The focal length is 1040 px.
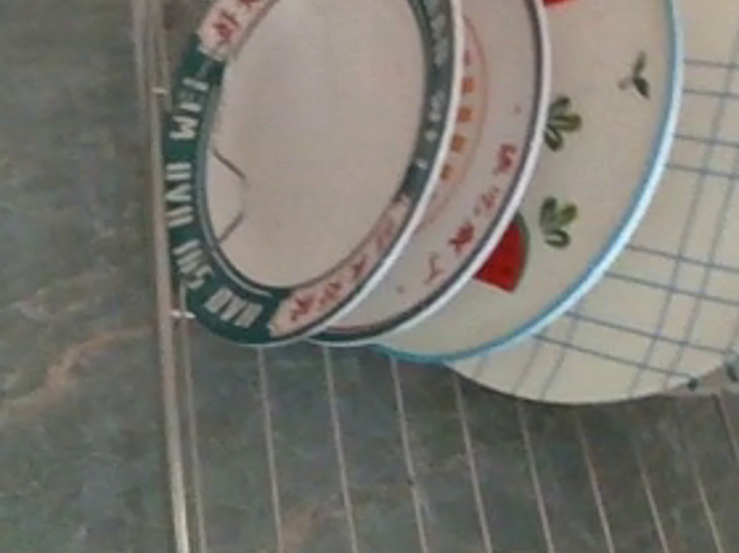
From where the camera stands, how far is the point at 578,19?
0.399 meters

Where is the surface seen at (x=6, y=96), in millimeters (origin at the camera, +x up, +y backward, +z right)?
(81, -469, -161)

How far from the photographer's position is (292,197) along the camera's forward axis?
41.4 cm

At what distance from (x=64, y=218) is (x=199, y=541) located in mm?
147

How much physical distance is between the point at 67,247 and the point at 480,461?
20.5cm

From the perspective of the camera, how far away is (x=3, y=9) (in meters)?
0.488

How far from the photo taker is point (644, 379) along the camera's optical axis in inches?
15.17

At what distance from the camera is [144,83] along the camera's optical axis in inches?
18.95

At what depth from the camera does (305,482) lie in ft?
1.464

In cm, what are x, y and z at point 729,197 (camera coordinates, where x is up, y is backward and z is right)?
(3.0, -39.0, 13.9)

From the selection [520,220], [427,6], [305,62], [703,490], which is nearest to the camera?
[427,6]

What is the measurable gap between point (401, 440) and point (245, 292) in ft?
0.357

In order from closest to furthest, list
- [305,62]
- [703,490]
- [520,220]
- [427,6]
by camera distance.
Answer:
[427,6], [520,220], [305,62], [703,490]

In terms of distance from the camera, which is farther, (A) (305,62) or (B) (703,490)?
(B) (703,490)

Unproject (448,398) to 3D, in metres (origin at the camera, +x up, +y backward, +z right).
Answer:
(-0.056, -0.490, 0.038)

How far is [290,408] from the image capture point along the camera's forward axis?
45.8 cm

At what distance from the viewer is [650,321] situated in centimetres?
39.3

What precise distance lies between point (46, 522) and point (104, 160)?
160mm

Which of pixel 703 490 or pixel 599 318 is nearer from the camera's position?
pixel 599 318

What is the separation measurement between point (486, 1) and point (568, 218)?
90 millimetres

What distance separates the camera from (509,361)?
0.425m

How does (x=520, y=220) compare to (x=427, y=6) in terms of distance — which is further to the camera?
(x=520, y=220)

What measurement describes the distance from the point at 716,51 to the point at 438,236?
0.467 ft
